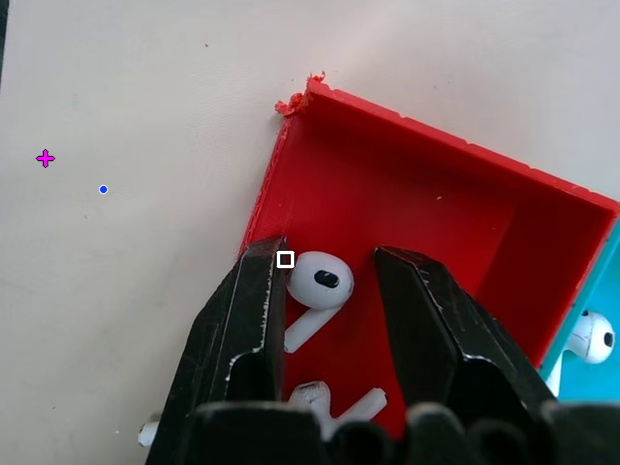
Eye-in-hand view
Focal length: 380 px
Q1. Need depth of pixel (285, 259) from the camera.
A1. roughly 97 mm

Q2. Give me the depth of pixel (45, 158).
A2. roughly 101 mm

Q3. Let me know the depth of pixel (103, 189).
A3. roughly 102 mm

